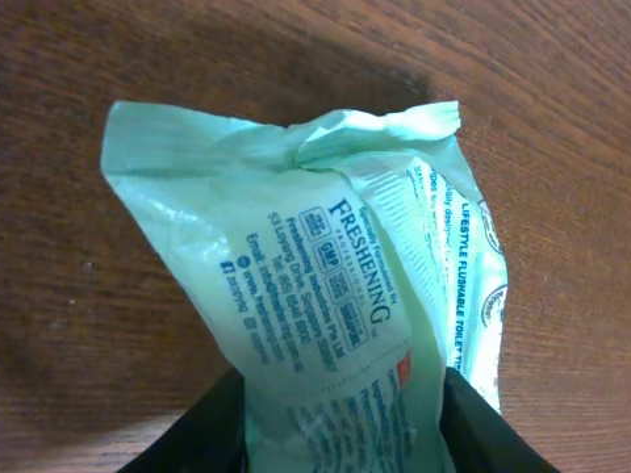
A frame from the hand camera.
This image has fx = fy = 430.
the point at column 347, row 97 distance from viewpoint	10.5 cm
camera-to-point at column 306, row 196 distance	7.8 cm
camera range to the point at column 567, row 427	16.8 cm
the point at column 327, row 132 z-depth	9.0 cm
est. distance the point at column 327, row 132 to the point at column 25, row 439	8.5 cm
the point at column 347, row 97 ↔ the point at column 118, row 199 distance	5.7 cm
